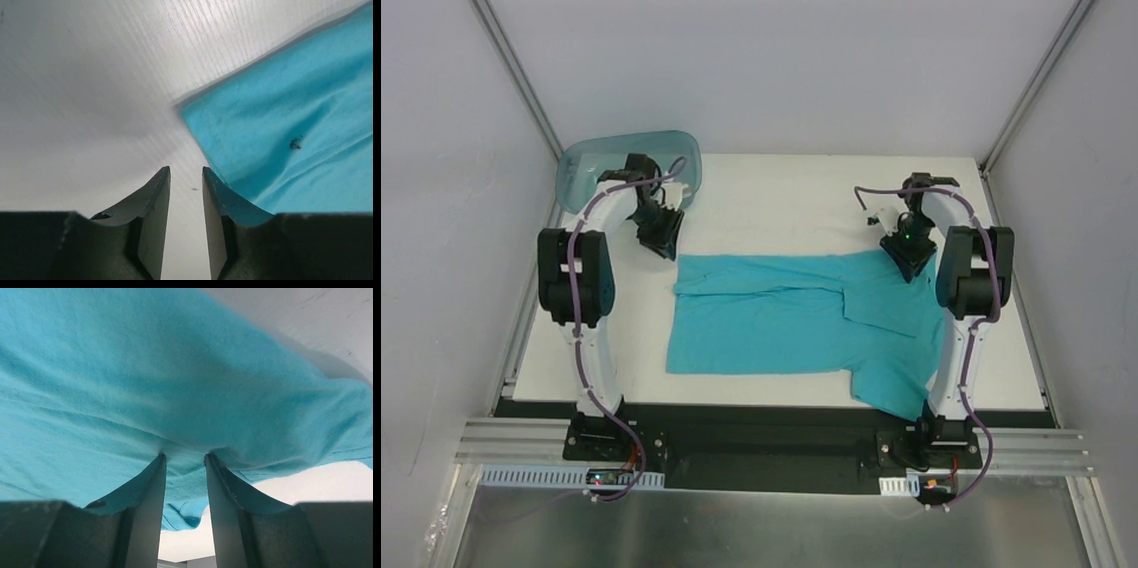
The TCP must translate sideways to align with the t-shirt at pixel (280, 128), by eight centimetres right.
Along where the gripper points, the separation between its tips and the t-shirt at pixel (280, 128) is five centimetres.
